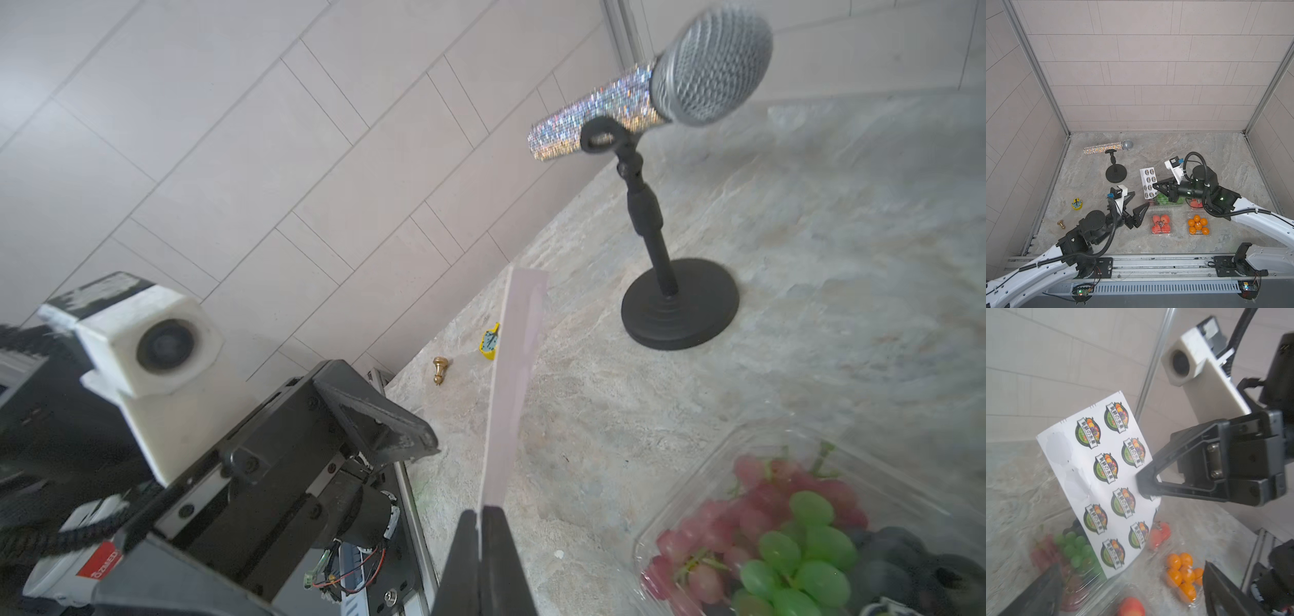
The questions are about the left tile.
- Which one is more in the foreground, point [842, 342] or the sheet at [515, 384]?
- That's the sheet at [515, 384].
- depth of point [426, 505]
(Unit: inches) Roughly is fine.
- Roughly 18 in from the viewpoint.
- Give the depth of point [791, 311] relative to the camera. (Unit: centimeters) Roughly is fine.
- The depth is 32 cm.
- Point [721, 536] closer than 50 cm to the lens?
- Yes.
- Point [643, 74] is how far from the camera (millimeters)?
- Close to 210 mm.
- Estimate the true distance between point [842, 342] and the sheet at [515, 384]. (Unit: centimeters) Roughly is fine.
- Somewhere around 35 cm.
